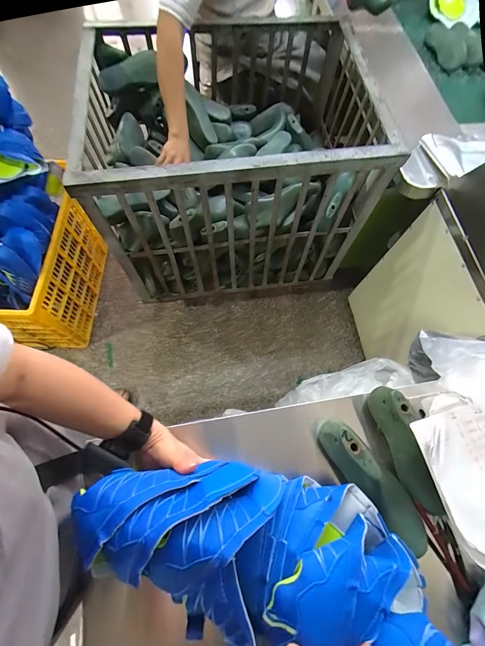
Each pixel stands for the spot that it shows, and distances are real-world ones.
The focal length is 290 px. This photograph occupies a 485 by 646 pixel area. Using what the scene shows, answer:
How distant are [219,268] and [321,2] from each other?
118.3 centimetres

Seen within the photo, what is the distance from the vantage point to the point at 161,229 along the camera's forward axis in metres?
0.83

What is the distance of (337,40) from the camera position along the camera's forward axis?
36.40 inches

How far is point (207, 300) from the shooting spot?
1.42 m

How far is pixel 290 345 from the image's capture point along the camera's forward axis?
1370 mm

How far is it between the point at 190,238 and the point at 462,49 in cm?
115.1

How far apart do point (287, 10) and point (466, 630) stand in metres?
2.17

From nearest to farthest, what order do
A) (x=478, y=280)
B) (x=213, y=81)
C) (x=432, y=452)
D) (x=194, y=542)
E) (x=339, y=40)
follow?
(x=194, y=542) → (x=432, y=452) → (x=478, y=280) → (x=339, y=40) → (x=213, y=81)

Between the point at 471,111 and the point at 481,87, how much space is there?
71 mm

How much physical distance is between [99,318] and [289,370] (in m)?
0.93

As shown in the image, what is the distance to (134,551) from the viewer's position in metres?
0.30

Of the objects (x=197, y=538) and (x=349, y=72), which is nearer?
(x=197, y=538)

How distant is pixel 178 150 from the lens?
0.87 m

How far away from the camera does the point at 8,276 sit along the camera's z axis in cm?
98.8

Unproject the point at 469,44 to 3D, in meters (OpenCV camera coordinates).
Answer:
(0.780, -0.958, 1.001)

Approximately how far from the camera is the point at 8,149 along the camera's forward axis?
39.57 inches

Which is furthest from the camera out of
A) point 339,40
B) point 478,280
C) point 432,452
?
point 339,40

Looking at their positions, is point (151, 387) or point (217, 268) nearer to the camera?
point (217, 268)

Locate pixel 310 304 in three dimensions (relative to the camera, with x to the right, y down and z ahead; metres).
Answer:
(0.340, -0.093, 1.463)

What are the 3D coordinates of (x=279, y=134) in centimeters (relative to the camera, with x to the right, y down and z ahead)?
(12.2, -61.4, 94.6)

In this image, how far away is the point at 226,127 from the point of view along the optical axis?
969 millimetres

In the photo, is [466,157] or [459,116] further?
[459,116]

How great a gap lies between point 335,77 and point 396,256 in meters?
0.65
